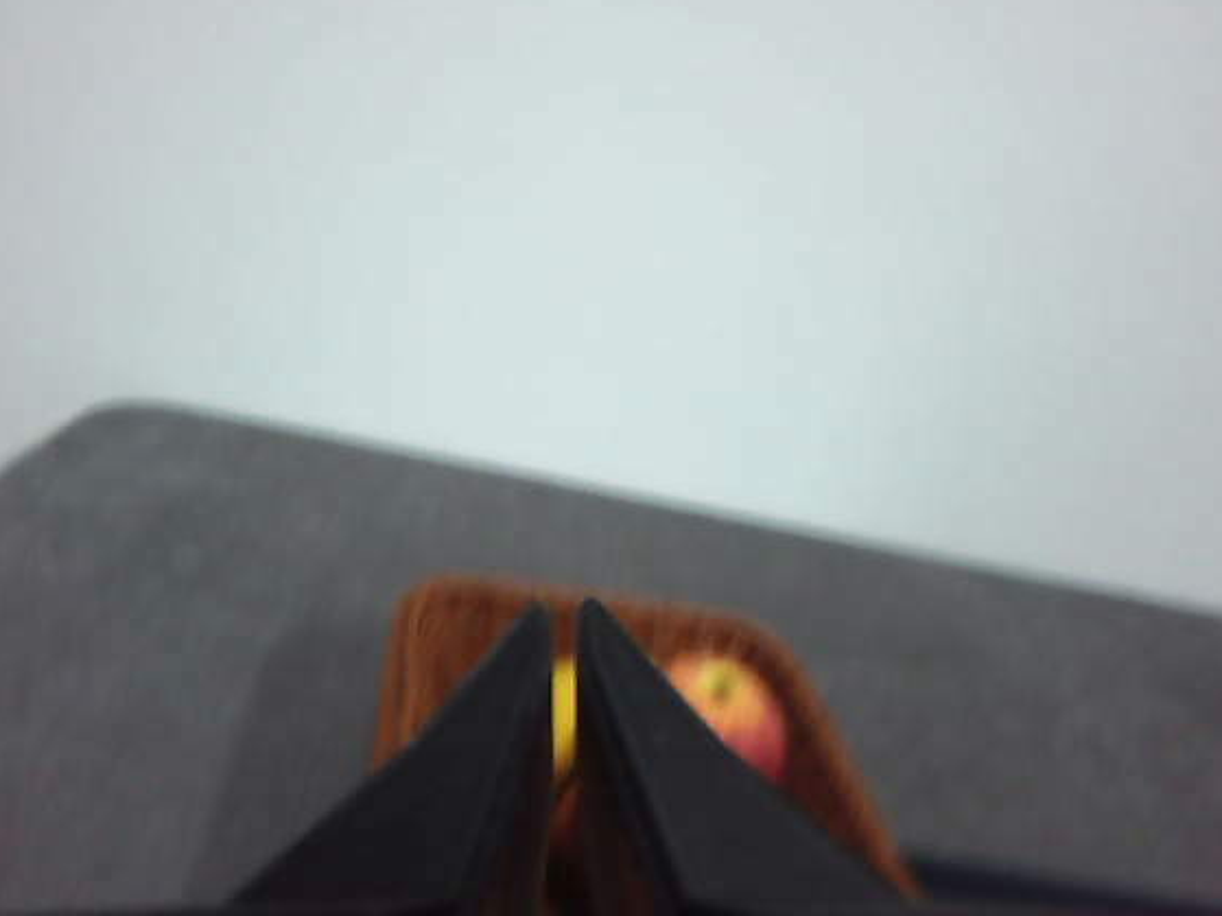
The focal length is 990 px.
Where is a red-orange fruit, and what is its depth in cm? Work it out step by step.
Pixel: (735, 715)
Edge pixels: (689, 651), (786, 758)
Apparent size = √((786 - 689)² + (758 - 651)²) = 144 px
Real size ≈ 5.8 cm
Distance from the camera = focal length · real size / apparent size = 990 · 5.8 / 144 = 39.9 cm
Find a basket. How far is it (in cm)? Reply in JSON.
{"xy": [442, 665], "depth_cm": 45.2}
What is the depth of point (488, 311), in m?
0.74
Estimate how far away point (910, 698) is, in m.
0.60
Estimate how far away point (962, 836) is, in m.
0.49
